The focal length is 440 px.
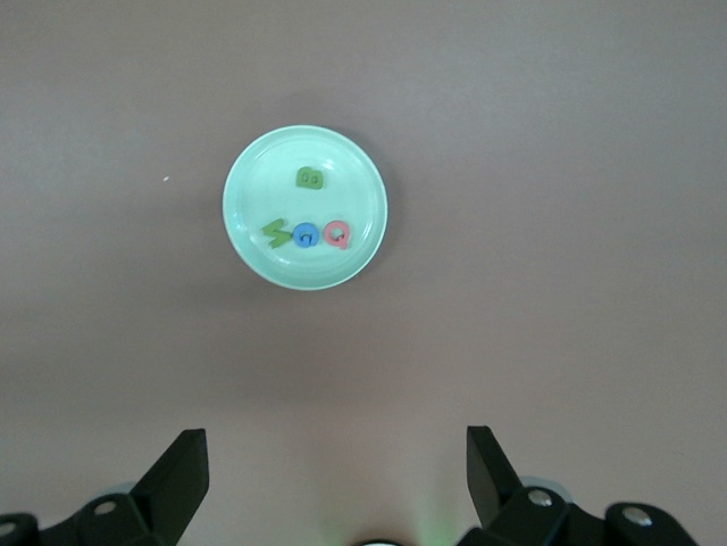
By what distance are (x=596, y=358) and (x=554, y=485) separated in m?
0.21

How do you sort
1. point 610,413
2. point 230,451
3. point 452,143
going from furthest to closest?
point 230,451
point 610,413
point 452,143

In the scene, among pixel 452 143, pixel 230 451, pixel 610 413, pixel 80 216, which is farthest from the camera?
pixel 230 451

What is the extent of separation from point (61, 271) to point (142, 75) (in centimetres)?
28.5

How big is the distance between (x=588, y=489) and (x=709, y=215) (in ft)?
1.40

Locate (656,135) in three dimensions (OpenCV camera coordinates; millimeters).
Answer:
(342, -164, 514)

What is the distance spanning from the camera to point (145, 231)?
1.874 feet

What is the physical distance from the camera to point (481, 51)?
49.6cm

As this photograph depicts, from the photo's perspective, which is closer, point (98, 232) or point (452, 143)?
point (452, 143)

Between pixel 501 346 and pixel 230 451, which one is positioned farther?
pixel 230 451

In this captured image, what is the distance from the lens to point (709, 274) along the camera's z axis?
559mm

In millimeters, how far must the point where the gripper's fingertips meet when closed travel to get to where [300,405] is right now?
498

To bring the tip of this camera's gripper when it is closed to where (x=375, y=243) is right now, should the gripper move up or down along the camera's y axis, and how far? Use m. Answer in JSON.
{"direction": "up", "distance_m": 0.098}

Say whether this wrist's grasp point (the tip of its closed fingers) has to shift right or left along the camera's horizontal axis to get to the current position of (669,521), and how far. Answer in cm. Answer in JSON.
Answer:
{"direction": "right", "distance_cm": 7.6}

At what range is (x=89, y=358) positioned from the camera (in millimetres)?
629

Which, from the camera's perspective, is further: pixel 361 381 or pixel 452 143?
pixel 361 381

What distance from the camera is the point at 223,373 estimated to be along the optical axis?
2.059ft

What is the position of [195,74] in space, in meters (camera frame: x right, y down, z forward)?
(-0.201, -0.236, 0.515)

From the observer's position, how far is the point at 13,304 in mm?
609

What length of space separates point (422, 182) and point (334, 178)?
107 millimetres

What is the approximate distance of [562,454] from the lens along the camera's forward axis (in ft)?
2.12

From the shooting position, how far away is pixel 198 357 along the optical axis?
621mm

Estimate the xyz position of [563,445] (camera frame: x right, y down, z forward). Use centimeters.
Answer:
(29.0, 25.0, 64.0)

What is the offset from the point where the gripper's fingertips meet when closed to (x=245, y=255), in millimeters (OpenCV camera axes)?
(-139, -84, 386)

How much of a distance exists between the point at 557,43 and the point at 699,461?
617mm

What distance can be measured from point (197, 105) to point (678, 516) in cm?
90.3

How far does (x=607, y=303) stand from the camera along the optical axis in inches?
22.66
